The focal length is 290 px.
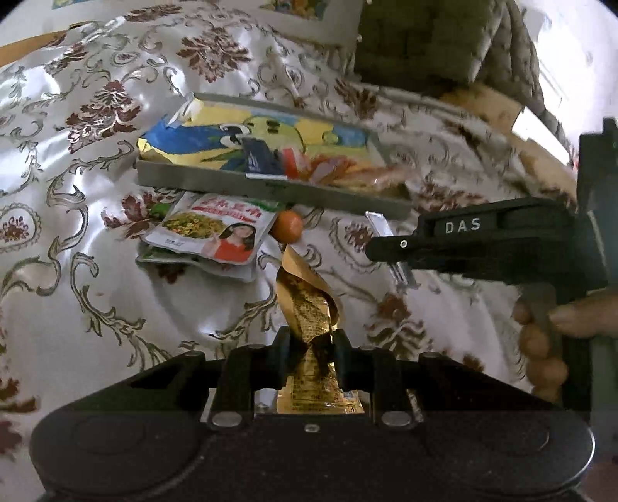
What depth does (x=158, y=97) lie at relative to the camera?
401 mm

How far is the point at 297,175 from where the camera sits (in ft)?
1.17

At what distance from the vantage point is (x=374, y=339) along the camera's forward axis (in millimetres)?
239

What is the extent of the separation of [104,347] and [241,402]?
6.26 inches

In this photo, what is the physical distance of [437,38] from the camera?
50.5 cm

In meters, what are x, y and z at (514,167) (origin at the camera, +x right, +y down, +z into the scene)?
(0.356, -0.174, 0.395)

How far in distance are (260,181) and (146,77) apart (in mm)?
374

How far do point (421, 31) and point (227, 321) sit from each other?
32.85 inches

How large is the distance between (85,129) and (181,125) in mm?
163

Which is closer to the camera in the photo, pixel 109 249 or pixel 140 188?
pixel 109 249

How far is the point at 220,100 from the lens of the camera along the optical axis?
0.45 metres

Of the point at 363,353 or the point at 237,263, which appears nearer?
the point at 363,353

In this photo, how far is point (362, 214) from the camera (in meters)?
0.36

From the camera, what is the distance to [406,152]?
515mm

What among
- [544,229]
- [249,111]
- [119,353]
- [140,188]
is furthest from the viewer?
[249,111]

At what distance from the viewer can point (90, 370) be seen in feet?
0.47

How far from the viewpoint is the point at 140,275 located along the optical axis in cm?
20.6

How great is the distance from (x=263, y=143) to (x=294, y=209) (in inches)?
5.20

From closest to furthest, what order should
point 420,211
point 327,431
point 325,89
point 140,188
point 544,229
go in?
point 327,431 < point 544,229 < point 140,188 < point 420,211 < point 325,89

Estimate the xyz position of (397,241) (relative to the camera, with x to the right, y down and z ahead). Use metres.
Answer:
(0.054, -0.016, 0.178)

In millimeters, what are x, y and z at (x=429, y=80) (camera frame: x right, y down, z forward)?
(306, -486, 594)

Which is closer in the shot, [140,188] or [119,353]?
[119,353]

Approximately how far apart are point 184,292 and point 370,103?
2.156 ft
